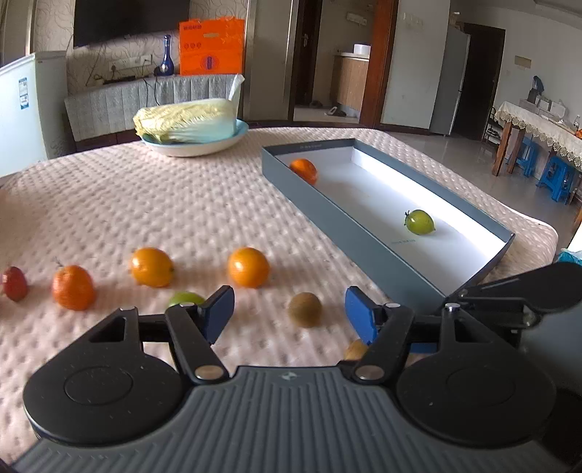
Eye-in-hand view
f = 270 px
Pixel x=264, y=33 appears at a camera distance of 1.74 m.
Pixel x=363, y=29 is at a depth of 2.98 m.
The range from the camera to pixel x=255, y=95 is 2.03 m.
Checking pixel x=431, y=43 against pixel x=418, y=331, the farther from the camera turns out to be pixel x=431, y=43.
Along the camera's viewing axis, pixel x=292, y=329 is 0.19 m out.
